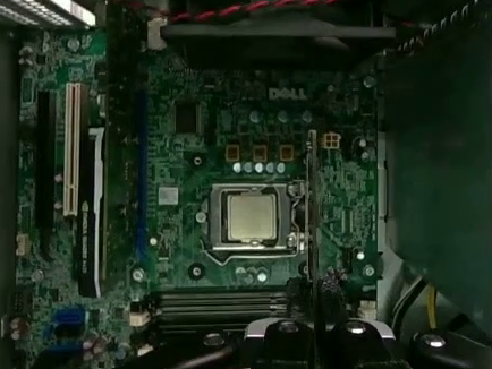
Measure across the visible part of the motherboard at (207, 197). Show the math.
Physical size ≈ 24.4 cm
Opposite edges: (18, 197), (376, 197)
Size in the image = 376 − 18 = 358 px
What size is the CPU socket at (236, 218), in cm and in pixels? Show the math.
Physical size ≈ 5.5 cm
Opposite edges: (208, 220), (290, 217)
Size in the image = √((290 − 208)² + (220 − 217)²) = 82 px
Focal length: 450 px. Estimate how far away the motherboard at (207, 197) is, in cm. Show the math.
Distance = focal length × physical size / size in the image = 450 × 24.4 / 358 = 30.7 cm
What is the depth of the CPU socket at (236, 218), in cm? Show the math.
Distance = focal length × physical size / size in the image = 450 × 5.5 / 82 = 30.2 cm
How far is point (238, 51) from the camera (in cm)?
20.5
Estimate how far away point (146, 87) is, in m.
0.306
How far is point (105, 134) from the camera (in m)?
0.235
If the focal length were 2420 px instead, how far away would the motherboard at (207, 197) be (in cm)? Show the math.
Distance = focal length × physical size / size in the image = 2420 × 24.4 / 358 = 164.9 cm
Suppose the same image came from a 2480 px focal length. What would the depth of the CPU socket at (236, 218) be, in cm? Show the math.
Distance = focal length × physical size / size in the image = 2480 × 5.5 / 82 = 166.3 cm
